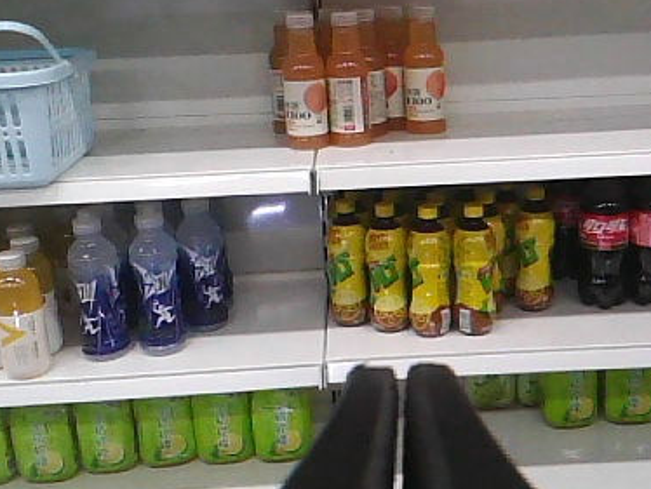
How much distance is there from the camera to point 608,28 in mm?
1246

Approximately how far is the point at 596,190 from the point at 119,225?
0.714 m

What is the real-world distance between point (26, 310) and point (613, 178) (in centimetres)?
84.1

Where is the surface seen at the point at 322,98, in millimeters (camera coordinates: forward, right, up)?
(1269, -5, 216)

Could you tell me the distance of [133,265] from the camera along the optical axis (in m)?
1.310

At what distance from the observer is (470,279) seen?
1298 millimetres

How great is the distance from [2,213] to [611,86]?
3.229 ft

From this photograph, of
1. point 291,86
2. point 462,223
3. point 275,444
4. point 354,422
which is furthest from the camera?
point 275,444

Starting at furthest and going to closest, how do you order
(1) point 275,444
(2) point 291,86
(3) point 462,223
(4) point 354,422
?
(1) point 275,444 → (2) point 291,86 → (3) point 462,223 → (4) point 354,422

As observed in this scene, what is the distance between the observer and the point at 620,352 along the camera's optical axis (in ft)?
3.525

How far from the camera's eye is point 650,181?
1.127m

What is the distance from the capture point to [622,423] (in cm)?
126.7

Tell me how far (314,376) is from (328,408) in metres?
0.322

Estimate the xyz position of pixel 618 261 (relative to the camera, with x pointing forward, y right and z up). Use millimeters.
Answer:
(1144, 397, -24)

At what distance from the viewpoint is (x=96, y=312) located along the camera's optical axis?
1.329m

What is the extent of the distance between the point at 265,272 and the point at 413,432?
152.8cm

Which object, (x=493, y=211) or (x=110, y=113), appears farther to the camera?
(x=110, y=113)

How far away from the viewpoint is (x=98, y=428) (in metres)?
1.479

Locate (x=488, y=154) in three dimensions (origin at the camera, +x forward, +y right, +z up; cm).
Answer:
(102.5, 19.6, 10.9)

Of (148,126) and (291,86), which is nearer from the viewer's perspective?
(291,86)

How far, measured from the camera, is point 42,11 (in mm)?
1466

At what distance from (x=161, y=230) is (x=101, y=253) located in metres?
0.090
